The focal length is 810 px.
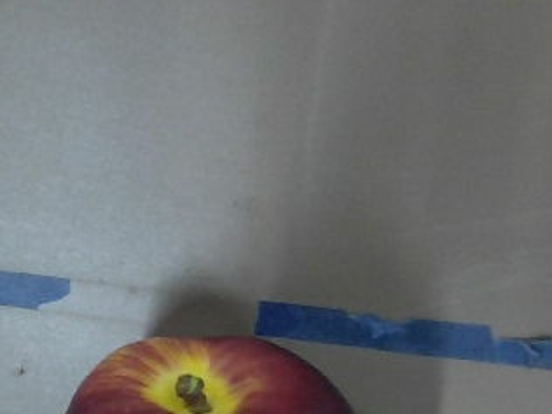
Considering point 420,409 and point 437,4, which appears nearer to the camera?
point 437,4

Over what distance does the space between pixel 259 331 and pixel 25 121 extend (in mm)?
81

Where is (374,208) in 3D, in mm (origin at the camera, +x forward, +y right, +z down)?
(205, 24, 1)

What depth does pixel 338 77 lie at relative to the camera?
199 millimetres

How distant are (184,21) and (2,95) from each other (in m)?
0.050

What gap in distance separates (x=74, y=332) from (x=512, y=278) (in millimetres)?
116

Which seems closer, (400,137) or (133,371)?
(133,371)

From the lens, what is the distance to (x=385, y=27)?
195 mm

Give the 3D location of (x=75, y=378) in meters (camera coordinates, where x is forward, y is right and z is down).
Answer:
(0.221, -0.056, 0.048)

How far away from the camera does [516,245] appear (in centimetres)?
20.4

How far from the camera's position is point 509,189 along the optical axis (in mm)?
202

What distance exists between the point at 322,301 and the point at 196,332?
3.5 centimetres

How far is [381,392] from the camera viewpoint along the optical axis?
0.215 m

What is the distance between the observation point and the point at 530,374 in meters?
0.211

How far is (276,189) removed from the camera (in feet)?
0.674

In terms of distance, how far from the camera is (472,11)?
193 mm

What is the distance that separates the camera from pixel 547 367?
0.211 metres

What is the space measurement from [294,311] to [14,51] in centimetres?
9.7

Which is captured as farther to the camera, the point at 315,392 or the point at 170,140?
the point at 170,140

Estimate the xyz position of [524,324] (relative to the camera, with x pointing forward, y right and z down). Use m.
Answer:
(0.208, 0.063, 0.030)

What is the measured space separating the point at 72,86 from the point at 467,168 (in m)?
0.099
